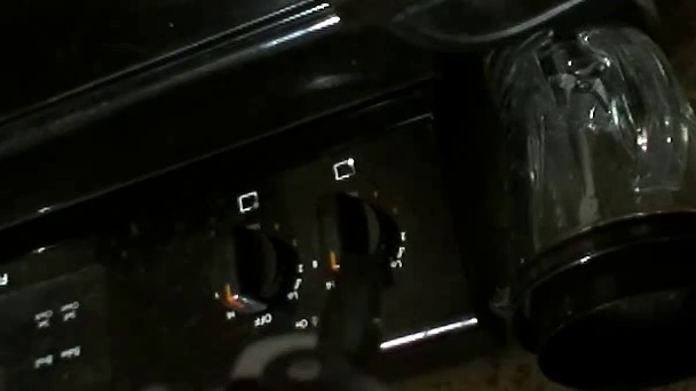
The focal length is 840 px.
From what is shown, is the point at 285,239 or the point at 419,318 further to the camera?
the point at 285,239

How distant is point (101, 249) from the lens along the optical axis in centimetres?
62.9

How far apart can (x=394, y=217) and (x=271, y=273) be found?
85 mm

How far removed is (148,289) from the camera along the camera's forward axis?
0.598 m

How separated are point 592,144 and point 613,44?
0.197 ft

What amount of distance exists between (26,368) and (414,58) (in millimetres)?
351

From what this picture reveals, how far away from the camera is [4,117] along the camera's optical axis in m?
0.760

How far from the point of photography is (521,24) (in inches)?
12.81

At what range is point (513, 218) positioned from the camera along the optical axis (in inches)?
19.46

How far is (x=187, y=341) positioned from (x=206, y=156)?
16.0 centimetres

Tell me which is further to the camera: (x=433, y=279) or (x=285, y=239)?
(x=285, y=239)

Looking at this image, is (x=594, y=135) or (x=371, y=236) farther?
(x=371, y=236)

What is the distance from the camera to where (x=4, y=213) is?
2.478 feet

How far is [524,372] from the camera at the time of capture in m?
0.590

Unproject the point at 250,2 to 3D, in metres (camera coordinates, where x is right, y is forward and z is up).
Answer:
(-0.074, 0.663, 0.150)

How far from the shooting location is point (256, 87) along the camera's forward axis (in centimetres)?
69.2

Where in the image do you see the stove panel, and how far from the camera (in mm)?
(148,360), 578 mm

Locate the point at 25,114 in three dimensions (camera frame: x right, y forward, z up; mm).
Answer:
(-272, 755, 69)
